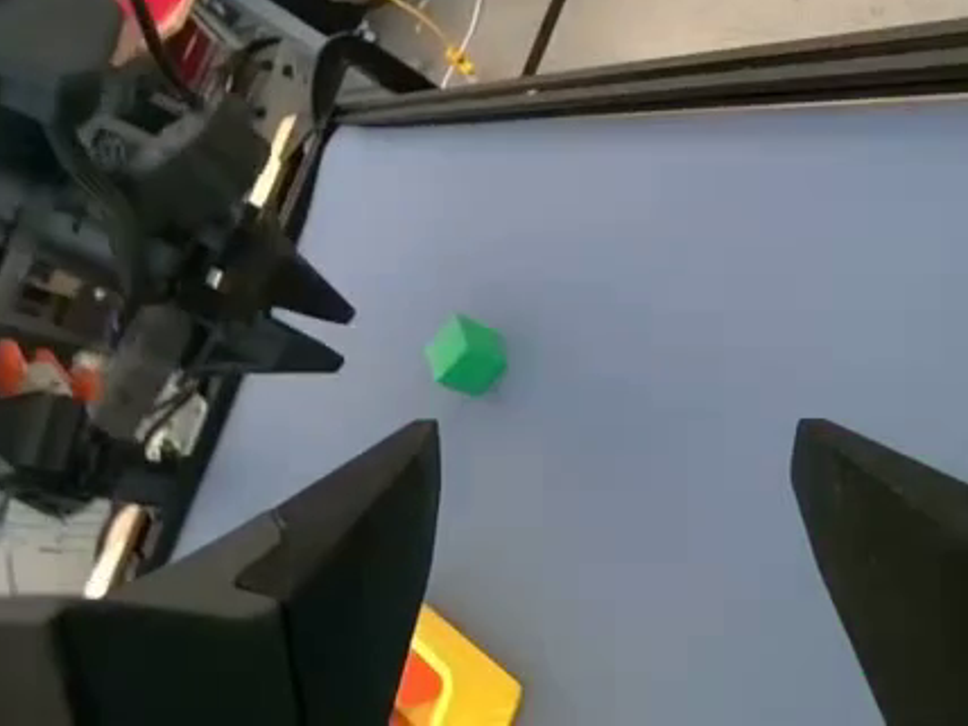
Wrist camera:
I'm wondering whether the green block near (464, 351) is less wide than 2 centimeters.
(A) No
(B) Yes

A

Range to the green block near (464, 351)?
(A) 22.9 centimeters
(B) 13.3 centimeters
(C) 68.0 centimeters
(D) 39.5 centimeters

D

